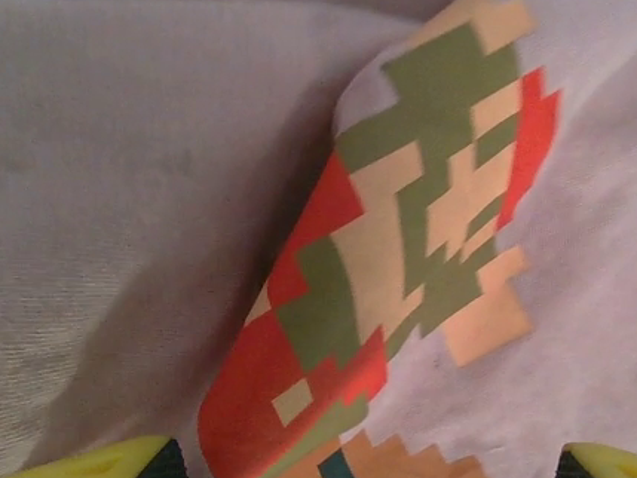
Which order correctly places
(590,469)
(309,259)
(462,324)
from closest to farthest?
(590,469) → (309,259) → (462,324)

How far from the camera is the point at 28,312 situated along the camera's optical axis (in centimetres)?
11.5

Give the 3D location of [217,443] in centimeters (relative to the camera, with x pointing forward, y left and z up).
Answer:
(10.9, 1.9, -3.8)

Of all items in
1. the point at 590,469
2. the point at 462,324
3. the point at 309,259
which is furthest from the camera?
the point at 462,324

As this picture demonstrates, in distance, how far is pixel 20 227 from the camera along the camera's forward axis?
4.56 inches

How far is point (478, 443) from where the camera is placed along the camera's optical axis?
0.493 feet

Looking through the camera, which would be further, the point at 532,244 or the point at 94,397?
the point at 532,244

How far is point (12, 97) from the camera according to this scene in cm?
11.6

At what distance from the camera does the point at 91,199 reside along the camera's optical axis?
0.119 metres

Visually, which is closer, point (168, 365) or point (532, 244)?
point (168, 365)

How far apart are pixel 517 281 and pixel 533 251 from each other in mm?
10

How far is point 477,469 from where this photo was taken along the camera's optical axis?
0.490 feet

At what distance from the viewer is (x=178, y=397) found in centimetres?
12.4

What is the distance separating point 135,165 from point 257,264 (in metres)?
0.032

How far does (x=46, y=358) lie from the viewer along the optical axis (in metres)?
0.116

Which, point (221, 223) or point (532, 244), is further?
point (532, 244)

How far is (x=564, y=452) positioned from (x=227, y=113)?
0.091m

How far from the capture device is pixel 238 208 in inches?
5.03

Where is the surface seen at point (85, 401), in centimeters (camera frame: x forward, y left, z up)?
(12.0, 4.7, -3.3)

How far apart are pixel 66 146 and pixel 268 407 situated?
0.064 meters

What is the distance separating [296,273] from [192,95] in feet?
0.144

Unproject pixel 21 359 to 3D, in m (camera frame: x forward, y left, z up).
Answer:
(0.115, 0.056, -0.023)
